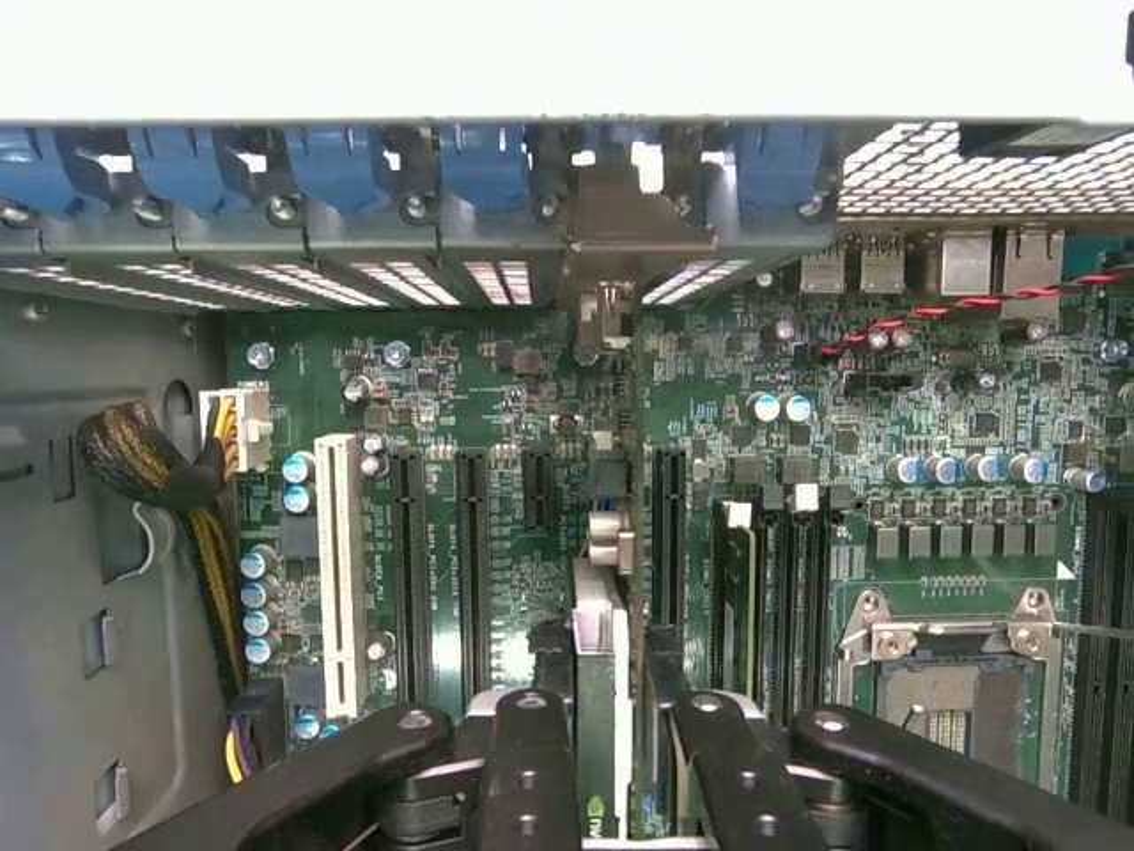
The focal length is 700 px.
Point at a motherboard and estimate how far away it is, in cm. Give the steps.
Location: (860, 509)
Opposite edges: (239, 523), (1083, 540)
Apparent span = √((1083 − 239)² + (540 − 523)²) = 844 px
Real span ≈ 27.5 cm
Distance from the camera = focal length × real span / apparent span = 700 × 27.5 / 844 = 22.8 cm
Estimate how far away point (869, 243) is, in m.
0.201
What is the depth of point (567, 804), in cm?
7.7
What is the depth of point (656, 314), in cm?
21.9
